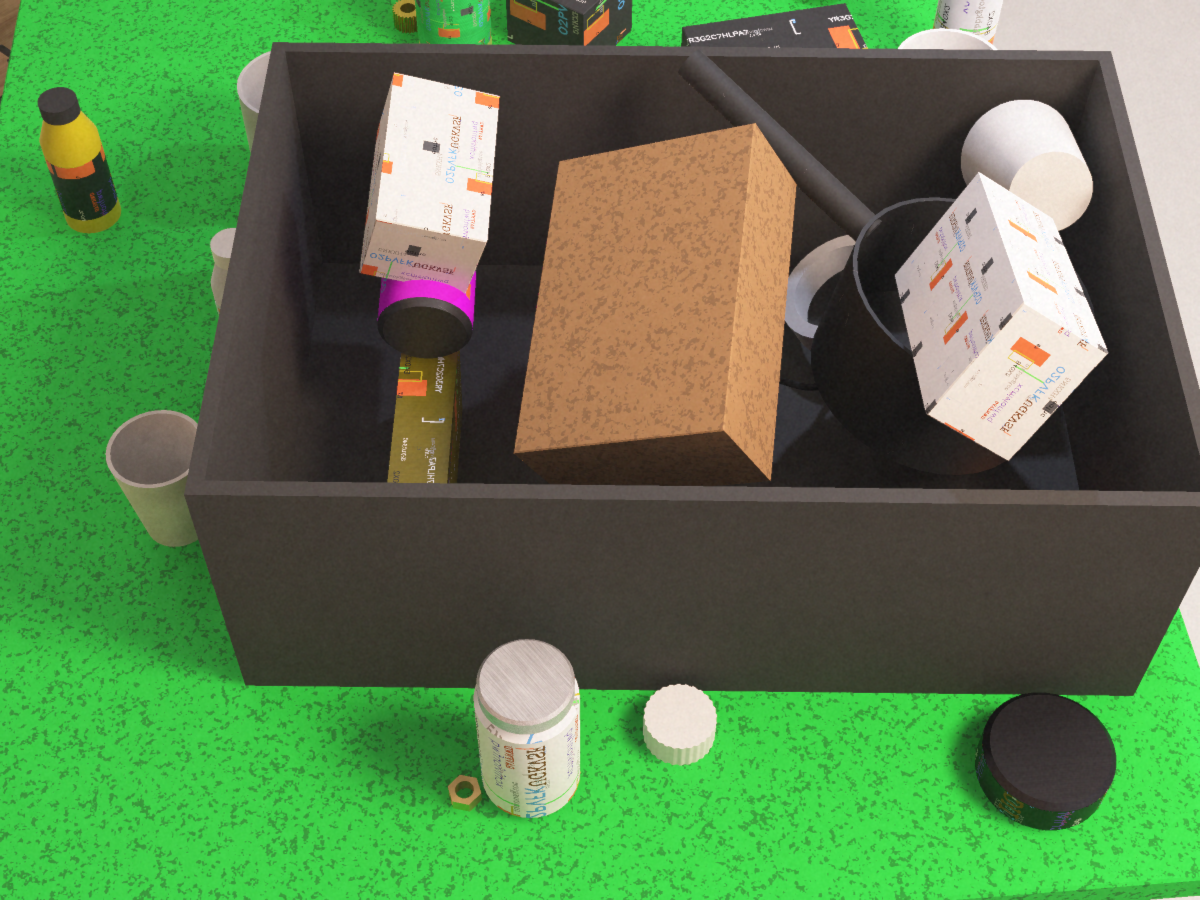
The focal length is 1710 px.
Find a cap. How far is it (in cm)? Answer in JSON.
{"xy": [679, 724], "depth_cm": 111.3}
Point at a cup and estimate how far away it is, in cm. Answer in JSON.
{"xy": [156, 461], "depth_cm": 121.9}
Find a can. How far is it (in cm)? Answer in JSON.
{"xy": [1045, 761], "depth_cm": 108.4}
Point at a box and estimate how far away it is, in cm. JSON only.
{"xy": [430, 183], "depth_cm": 113.6}
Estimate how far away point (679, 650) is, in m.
1.11
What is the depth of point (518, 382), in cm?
131.4
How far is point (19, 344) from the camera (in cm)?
133.9
